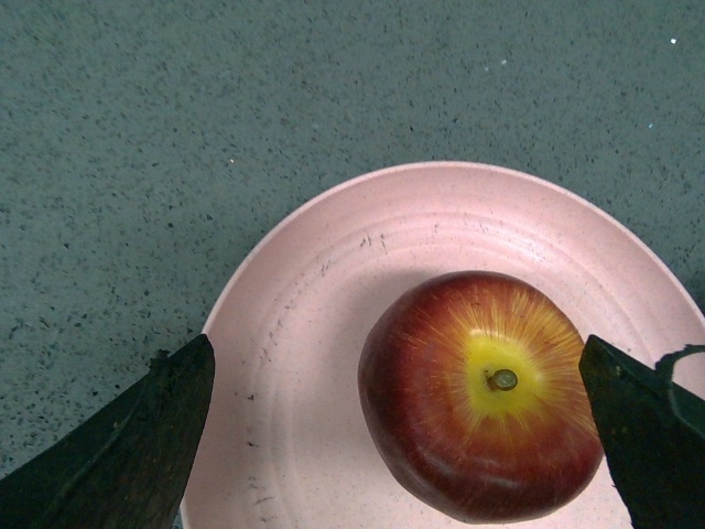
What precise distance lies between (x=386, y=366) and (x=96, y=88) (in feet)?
0.697

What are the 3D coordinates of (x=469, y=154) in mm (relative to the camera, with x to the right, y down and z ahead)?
(64, -63, 238)

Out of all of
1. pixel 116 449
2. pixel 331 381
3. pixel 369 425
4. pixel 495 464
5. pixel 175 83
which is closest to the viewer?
pixel 116 449

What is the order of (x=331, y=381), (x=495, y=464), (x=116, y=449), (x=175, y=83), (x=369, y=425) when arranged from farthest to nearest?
(x=175, y=83), (x=331, y=381), (x=369, y=425), (x=495, y=464), (x=116, y=449)

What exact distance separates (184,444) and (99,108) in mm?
205

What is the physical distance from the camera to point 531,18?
11.01 inches

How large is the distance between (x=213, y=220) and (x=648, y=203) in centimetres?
23.4

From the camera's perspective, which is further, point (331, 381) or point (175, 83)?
point (175, 83)

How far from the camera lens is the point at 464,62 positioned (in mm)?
261

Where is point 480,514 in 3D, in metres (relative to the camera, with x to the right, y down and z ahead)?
(0.035, 0.066, 0.118)

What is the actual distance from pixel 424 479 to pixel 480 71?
0.232m

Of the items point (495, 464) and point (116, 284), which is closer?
point (495, 464)

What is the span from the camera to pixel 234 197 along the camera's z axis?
0.215m

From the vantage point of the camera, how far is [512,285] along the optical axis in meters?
0.137

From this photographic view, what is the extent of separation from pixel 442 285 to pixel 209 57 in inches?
7.56

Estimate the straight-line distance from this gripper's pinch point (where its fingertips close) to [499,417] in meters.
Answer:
0.041

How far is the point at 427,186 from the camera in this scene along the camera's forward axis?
0.658 feet

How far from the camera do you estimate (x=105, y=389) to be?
181 mm

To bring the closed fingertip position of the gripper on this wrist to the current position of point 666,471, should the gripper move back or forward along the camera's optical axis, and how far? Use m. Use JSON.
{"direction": "back", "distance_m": 0.025}

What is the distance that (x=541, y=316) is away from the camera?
130mm

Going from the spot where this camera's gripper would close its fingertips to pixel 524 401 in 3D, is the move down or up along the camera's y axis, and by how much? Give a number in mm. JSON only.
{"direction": "down", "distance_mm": 18}

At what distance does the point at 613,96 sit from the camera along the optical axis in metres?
0.266

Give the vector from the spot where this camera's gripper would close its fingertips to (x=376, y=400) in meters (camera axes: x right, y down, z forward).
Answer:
(-0.003, 0.020, 0.029)

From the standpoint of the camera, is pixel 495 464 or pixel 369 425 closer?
pixel 495 464

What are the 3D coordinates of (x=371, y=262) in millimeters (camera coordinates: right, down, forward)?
(9, -4, 200)

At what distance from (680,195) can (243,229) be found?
0.243 m

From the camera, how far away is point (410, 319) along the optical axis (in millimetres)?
133
